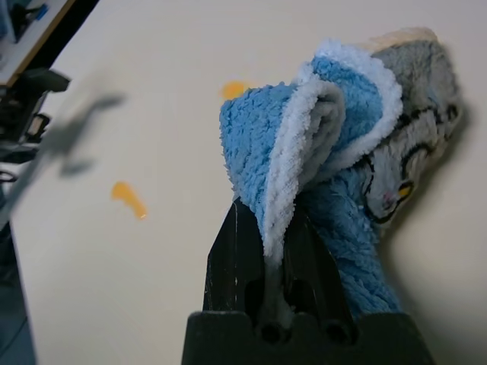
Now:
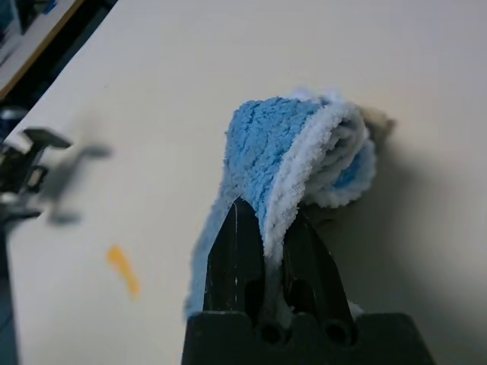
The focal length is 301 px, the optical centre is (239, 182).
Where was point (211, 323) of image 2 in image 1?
on the gripper
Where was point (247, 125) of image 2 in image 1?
moved
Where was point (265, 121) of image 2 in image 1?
moved
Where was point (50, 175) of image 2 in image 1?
[60, 135]
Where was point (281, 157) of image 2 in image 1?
moved
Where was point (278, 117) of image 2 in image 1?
moved
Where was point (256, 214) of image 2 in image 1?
on the gripper
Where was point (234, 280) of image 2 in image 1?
on the gripper
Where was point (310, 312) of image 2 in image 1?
on the gripper
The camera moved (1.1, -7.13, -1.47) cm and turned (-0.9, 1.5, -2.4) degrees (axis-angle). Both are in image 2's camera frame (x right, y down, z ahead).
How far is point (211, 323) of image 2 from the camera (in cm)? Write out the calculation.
In image 1: it moves with the camera, so can't triangulate
Depth by eye ≈ 6.2 cm
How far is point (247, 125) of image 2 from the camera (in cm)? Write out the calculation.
In image 1: it moved, so can't triangulate
Depth by eye ≈ 13.1 cm
